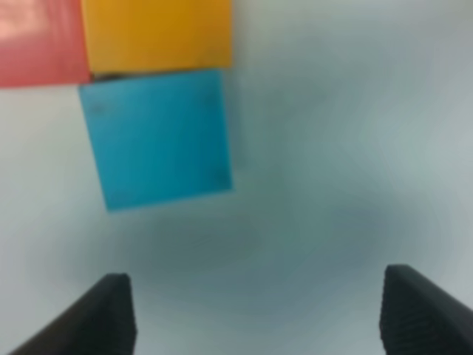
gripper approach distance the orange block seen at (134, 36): 27 mm.
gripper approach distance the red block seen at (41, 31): 24 mm.
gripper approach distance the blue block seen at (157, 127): 26 mm.
